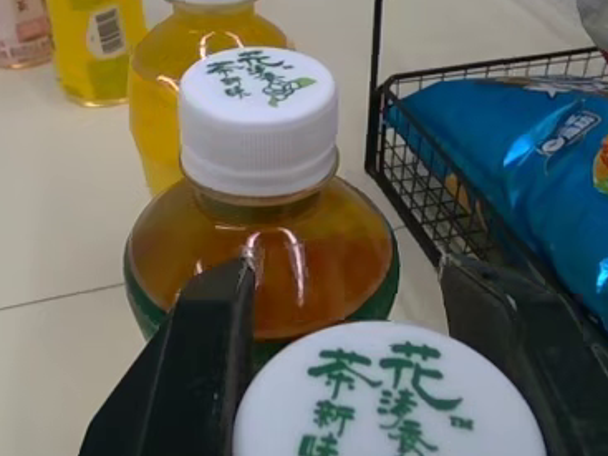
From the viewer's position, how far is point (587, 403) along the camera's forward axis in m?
0.065

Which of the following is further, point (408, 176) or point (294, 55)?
point (408, 176)

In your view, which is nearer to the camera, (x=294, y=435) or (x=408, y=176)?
(x=294, y=435)

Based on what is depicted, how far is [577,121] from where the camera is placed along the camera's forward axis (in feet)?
0.781

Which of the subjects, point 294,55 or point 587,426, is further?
point 294,55

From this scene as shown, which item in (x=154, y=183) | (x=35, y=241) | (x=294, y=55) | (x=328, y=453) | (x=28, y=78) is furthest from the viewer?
(x=28, y=78)

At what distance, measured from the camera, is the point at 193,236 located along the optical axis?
5.08 inches

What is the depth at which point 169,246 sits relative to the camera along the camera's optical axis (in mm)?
131

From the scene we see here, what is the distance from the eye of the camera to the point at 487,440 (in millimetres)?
62

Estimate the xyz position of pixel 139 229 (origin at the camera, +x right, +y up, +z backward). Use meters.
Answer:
(-0.036, 0.000, -0.141)

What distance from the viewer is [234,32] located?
0.634 ft

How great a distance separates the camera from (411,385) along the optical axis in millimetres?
67

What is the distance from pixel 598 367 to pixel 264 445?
36 mm

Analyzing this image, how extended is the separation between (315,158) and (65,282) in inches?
8.31

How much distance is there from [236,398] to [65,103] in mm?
388

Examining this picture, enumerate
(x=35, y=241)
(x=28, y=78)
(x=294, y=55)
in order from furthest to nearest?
(x=28, y=78) → (x=35, y=241) → (x=294, y=55)

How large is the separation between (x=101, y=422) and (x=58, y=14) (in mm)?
359

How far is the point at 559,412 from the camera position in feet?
0.211

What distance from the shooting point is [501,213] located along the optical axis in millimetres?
252

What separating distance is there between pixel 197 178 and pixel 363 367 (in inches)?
2.38

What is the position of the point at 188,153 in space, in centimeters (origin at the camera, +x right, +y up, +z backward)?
(-2.1, 1.4, -11.8)

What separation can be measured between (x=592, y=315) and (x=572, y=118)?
0.083 m

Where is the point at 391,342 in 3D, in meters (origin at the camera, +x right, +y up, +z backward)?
(0.010, -0.013, -0.072)
